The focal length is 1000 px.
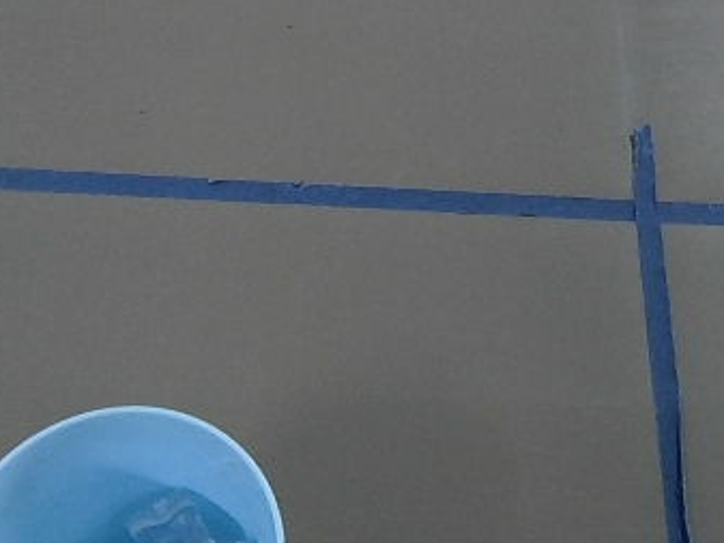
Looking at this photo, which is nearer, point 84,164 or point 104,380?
point 104,380

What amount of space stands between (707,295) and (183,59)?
0.738ft

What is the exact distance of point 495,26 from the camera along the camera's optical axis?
16.59 inches

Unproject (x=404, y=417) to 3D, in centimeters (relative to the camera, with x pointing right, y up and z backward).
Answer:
(1.5, -5.0, -33.9)

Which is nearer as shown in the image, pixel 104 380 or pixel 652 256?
pixel 104 380

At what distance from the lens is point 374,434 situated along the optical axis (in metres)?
0.337

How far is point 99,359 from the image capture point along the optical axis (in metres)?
0.350

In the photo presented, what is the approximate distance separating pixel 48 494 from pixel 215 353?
3.83 inches

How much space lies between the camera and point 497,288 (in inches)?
14.30

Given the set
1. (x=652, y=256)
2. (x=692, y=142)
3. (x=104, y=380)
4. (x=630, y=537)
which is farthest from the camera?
(x=692, y=142)

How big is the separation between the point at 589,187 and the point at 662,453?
109mm

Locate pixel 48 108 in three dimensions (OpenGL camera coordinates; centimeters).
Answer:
(-11.9, 6.2, -39.9)

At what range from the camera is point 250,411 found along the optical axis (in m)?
0.341

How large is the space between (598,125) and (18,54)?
0.756 ft

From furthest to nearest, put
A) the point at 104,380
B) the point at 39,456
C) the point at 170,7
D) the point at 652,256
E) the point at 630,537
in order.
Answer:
the point at 170,7 > the point at 652,256 > the point at 104,380 > the point at 630,537 > the point at 39,456

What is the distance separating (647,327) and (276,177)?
0.492 ft

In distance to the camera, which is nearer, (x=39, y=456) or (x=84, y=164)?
(x=39, y=456)

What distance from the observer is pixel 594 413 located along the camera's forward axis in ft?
1.115

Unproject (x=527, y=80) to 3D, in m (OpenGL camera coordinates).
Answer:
(0.068, 0.079, -0.408)

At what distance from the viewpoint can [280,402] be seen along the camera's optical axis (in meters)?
0.342

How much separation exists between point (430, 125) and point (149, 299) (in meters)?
0.127

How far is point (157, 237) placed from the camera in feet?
1.222

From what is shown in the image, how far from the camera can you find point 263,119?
0.397 m
